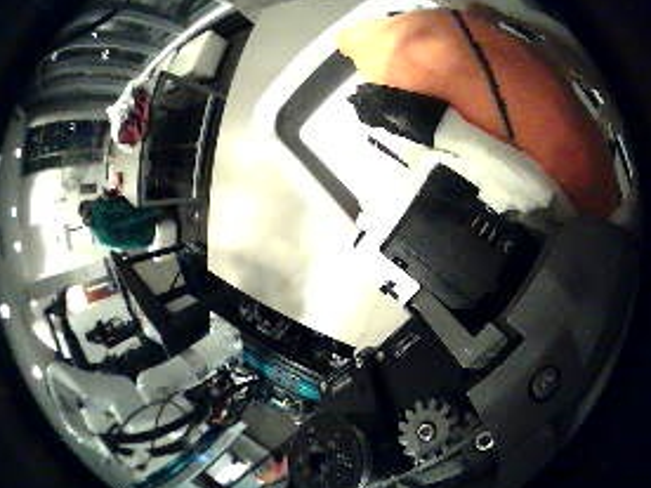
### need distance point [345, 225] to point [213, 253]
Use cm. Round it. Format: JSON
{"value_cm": 48}

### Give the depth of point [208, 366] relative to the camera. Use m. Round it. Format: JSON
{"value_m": 0.38}

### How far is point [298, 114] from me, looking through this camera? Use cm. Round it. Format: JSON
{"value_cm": 27}

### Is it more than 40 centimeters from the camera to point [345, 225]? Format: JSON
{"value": false}

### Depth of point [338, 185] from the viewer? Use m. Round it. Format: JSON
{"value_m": 0.28}

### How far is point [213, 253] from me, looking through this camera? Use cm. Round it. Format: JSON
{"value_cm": 51}

